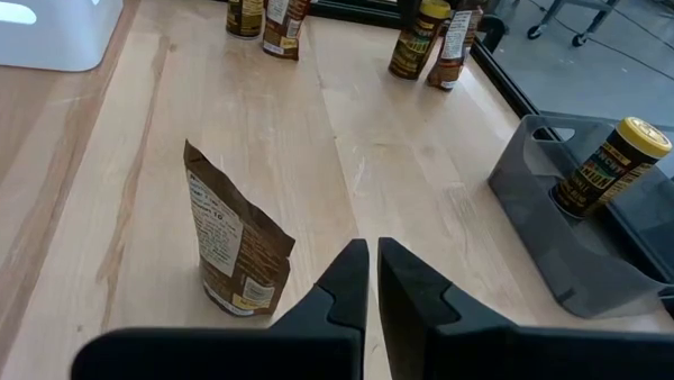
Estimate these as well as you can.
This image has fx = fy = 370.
Query: What's the distance between the standing brown packet seen at (233, 249) and the point at (0, 363) (millimetres)?
Result: roughly 147 mm
Query: What's the distance between the point at (342, 184) and the point at (576, 244) (millimetres)?
Result: roughly 211 mm
Query: What's the distance between the point at (608, 225) and the point at (502, 145) (millimetres)?
Result: roughly 151 mm
Query: What's the distance between the point at (263, 179) and the point at (542, 277) (millimetres)?
Result: roughly 281 mm
Query: how far away is the standing brown packet seen at (233, 249) from the camera in this shot
Give it in millimetres.
Result: Estimated at 205 mm.
Query: What's the camera's distance to the point at (263, 179) (millimetres)?
Result: Roughly 342 mm.
